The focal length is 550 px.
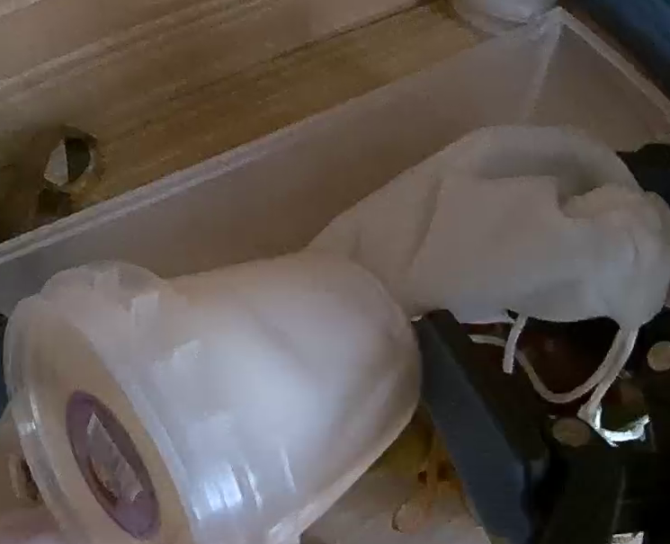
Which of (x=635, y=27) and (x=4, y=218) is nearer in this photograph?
(x=4, y=218)

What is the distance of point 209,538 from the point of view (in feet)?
0.227

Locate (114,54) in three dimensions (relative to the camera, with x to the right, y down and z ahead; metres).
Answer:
(-0.091, -0.091, 0.206)

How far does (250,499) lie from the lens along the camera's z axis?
0.242 feet

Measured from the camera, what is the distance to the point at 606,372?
10.9cm

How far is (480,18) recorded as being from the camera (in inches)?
10.50

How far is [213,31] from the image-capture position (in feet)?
0.747

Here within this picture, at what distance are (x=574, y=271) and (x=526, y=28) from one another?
98mm

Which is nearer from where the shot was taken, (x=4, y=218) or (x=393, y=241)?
(x=393, y=241)

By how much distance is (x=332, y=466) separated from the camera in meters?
0.087

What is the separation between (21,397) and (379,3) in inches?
10.34

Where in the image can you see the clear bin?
(217, 173)

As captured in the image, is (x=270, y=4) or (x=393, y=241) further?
(x=270, y=4)

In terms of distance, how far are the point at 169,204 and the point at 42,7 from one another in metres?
0.115

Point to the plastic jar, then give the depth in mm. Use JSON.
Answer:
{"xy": [217, 424], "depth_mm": 73}

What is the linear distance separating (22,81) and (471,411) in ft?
0.671

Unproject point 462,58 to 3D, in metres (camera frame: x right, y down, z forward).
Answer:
(0.040, -0.061, 0.154)

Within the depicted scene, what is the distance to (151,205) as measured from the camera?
126 mm

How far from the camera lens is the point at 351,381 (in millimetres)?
94
